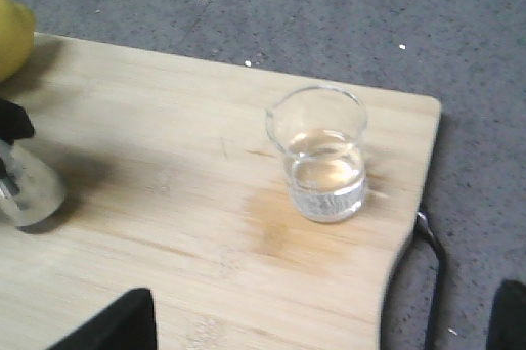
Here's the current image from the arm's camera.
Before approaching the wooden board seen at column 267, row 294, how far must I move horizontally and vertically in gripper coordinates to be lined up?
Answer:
Go 3.0 centimeters to the left and 7.0 centimeters down.
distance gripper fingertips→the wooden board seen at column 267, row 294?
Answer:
14.1 centimeters from the fingertips.
